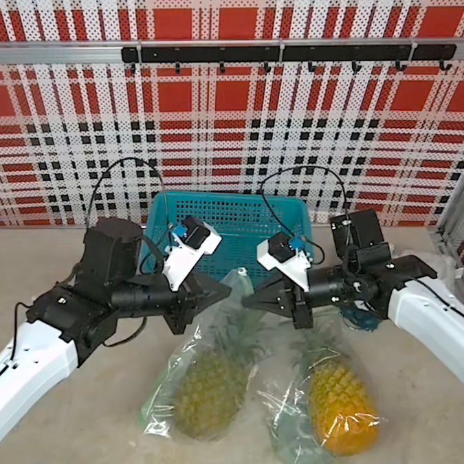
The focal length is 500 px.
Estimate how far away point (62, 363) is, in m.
0.530
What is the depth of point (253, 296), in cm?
76.6
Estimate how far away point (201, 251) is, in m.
0.636
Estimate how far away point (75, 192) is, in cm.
121.1
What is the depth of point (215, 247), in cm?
64.5
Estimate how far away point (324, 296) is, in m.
0.724
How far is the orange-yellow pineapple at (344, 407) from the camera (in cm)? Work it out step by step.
True size ≈ 16.2 cm
Endpoints: (329, 360), (360, 454)
Size in pixels = sqrt((360 - 329)^2 + (454 - 360)^2) = 99 px
Depth = focal length * true size / size in pixels = 500 * 16.2 / 99 = 81.8 cm
